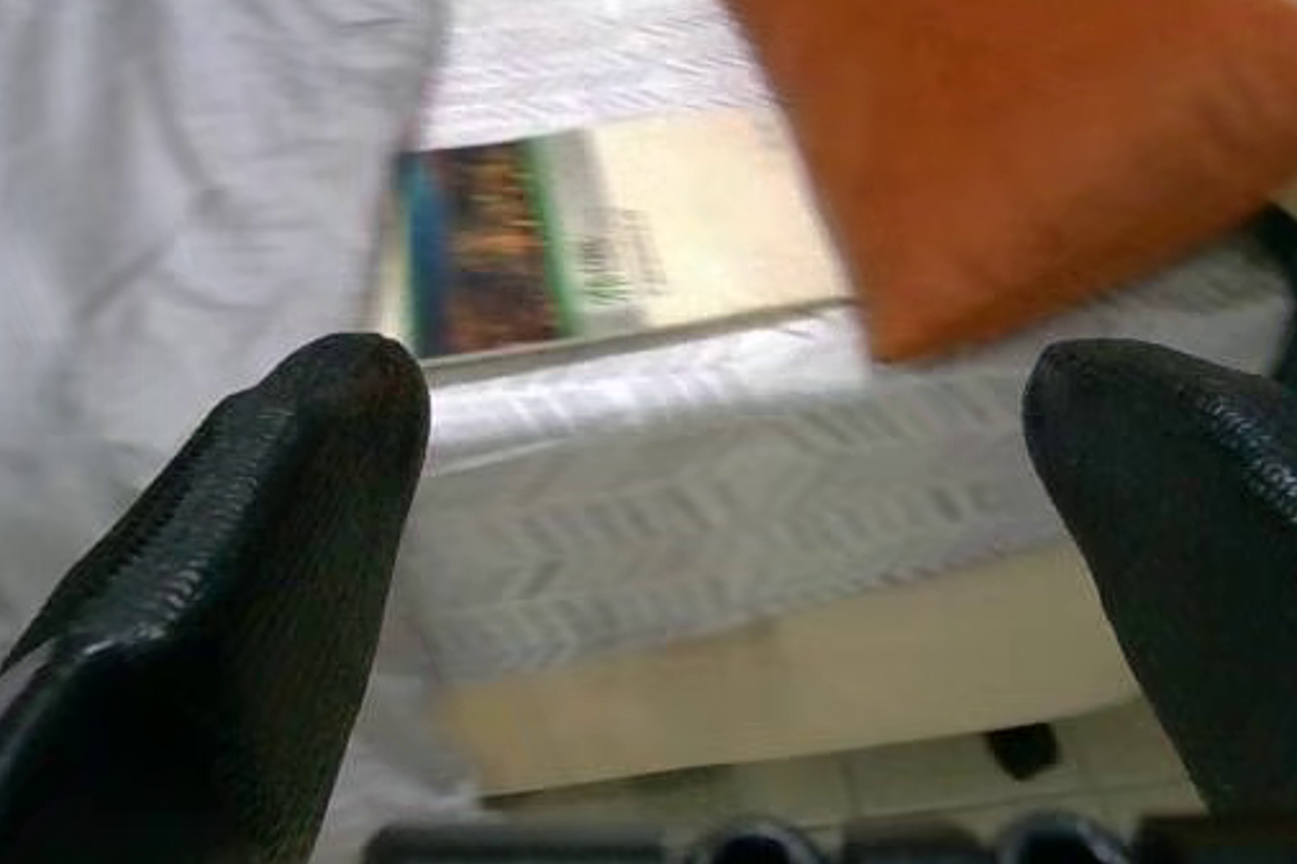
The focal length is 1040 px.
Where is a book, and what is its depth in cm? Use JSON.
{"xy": [652, 224], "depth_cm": 60.0}
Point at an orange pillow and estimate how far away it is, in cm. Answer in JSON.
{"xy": [1039, 96], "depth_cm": 47.9}
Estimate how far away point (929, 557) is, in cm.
59.9
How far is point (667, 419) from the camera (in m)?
0.515
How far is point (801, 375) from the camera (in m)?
0.523
